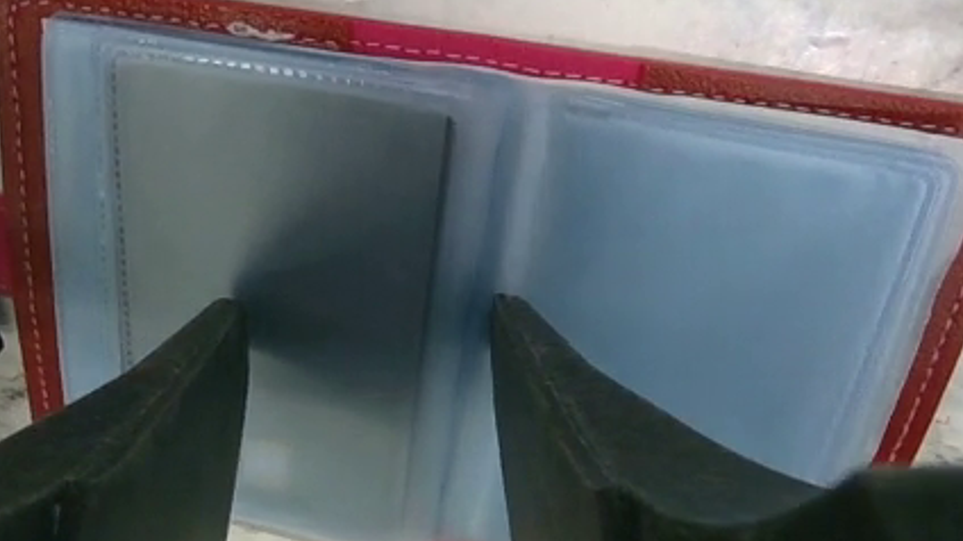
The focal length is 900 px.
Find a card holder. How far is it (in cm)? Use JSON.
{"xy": [746, 260], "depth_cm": 13.6}
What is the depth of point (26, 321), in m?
0.17
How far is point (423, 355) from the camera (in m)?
0.15
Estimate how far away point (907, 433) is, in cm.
14.9
